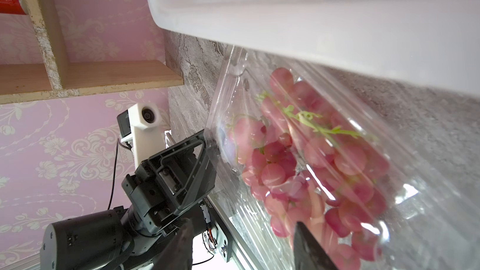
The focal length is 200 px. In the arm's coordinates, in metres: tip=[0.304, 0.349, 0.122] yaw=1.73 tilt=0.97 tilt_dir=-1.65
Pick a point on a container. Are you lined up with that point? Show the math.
Container: at (412, 250)
Going straight down, the gripper lands at: (332, 181)
Offset right in the picture ~ 0.042 m
Offset up in the picture ~ -0.040 m
Picture right, in the arm's axes = (cos(yaw), sin(yaw)) = (cos(1.73), sin(1.73)) = (-0.159, 0.987)
Picture up, in the arm's axes = (-sin(yaw), cos(yaw)) = (-0.987, -0.159)
Move = offset right * picture right + offset up * picture up = 0.042 * (-0.159, 0.987) + (-0.040) * (-0.987, -0.159) = (0.033, 0.048) m
Goal = tip + move = (0.304, 0.349) + (0.033, 0.048) = (0.337, 0.397) m
Length of the move = sqrt(0.033**2 + 0.048**2) = 0.058 m
Lined up (within 0.02 m)? 0.058 >= 0.02, so no
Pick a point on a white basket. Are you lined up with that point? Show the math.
White basket: at (355, 10)
Going straight down, the gripper lands at: (332, 181)
Offset right in the picture ~ 0.039 m
Offset up in the picture ~ 0.085 m
Picture right, in the arm's axes = (cos(yaw), sin(yaw)) = (cos(1.73), sin(1.73)) = (-0.159, 0.987)
Picture up, in the arm's axes = (-sin(yaw), cos(yaw)) = (-0.987, -0.159)
Move = offset right * picture right + offset up * picture up = 0.039 * (-0.159, 0.987) + 0.085 * (-0.987, -0.159) = (-0.090, 0.025) m
Goal = tip + move = (0.304, 0.349) + (-0.090, 0.025) = (0.214, 0.374) m
Length of the move = sqrt((-0.090)**2 + 0.025**2) = 0.093 m
Lined up (within 0.02 m)? 0.093 >= 0.02, so no
